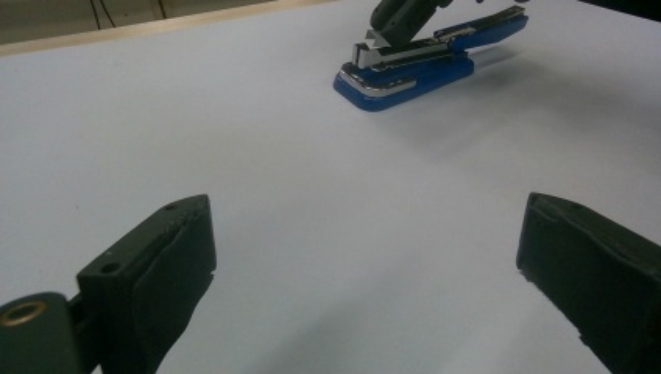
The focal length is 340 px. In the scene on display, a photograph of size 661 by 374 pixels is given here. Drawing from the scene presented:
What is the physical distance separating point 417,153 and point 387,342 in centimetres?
13.0

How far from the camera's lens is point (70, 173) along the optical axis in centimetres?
20.4

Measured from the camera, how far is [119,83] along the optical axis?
0.279 metres

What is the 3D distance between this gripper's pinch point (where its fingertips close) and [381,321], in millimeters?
64

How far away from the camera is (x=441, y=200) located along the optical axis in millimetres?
202

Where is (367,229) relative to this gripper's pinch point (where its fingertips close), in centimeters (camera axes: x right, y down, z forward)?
(1.0, 1.6, 7.1)

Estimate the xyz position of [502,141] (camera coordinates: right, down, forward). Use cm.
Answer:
(12.6, -3.4, 24.7)

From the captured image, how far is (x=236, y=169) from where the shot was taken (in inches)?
8.40

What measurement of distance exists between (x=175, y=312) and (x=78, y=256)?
12.8 centimetres

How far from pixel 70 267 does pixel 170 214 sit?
4.77 inches

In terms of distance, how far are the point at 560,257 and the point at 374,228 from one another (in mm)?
111

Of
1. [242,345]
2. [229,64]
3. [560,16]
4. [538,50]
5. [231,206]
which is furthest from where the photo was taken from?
[560,16]

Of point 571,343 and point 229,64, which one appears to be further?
point 229,64

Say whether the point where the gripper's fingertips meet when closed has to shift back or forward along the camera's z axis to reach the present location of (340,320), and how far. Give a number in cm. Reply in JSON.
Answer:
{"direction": "forward", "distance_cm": 3.5}

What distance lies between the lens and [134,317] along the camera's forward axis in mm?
61

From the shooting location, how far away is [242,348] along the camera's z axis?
139 mm

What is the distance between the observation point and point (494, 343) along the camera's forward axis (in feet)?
0.473

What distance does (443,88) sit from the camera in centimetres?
29.8

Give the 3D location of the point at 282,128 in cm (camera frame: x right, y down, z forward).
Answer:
(-3.5, -4.3, 24.5)

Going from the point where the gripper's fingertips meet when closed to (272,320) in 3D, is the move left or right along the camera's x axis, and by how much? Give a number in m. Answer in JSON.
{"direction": "left", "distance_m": 0.035}

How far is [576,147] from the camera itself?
24.6 cm

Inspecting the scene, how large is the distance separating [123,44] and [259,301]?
0.311m

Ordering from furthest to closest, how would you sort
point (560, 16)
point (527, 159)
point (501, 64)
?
point (560, 16), point (501, 64), point (527, 159)

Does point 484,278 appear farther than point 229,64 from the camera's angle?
No

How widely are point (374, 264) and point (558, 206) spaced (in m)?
0.100

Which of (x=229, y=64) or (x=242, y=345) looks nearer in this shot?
(x=242, y=345)

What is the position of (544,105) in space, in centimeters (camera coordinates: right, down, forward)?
(18.2, -7.0, 28.5)
